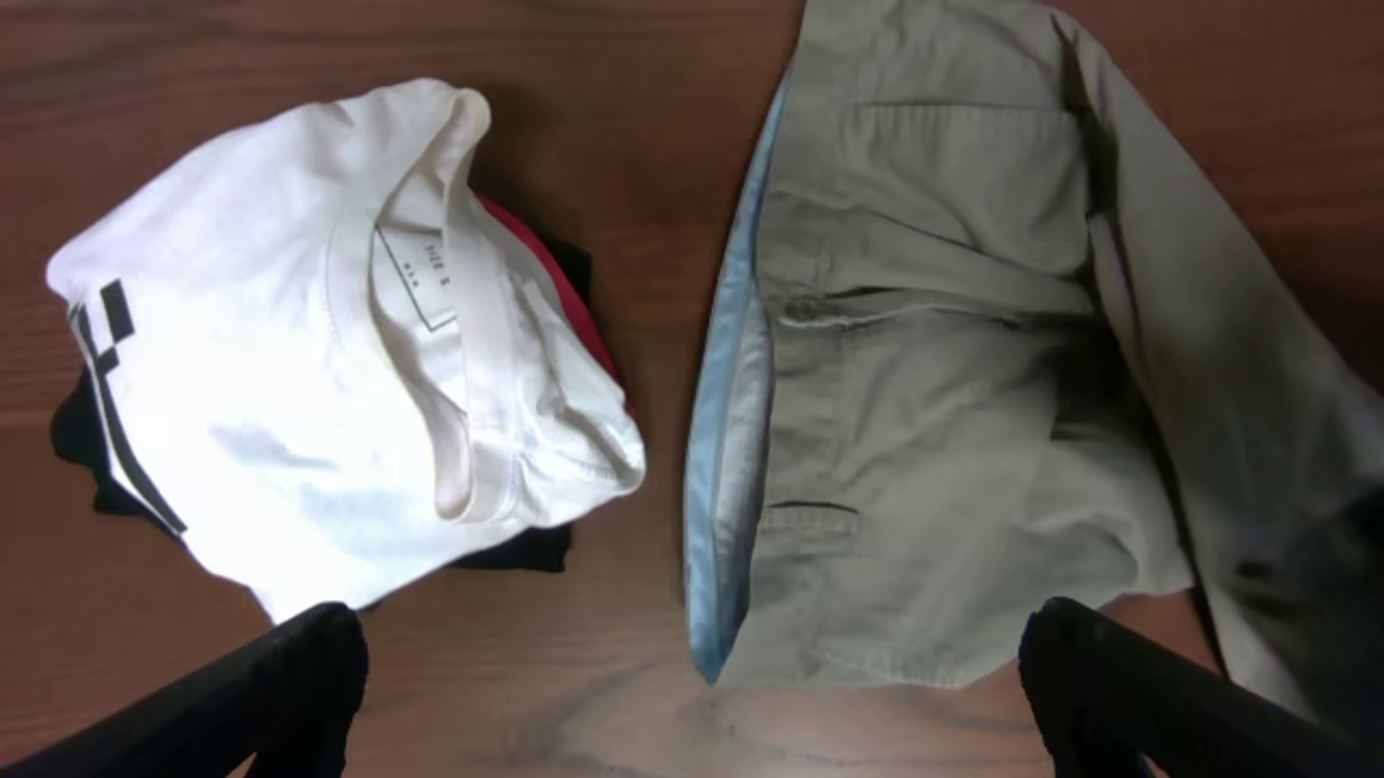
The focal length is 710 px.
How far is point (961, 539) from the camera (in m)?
0.382
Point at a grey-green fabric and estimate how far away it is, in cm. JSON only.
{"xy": [1041, 325], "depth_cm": 41.1}
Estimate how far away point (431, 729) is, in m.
0.385
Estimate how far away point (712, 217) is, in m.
0.433
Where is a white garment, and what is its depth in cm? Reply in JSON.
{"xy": [368, 420], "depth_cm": 27.7}
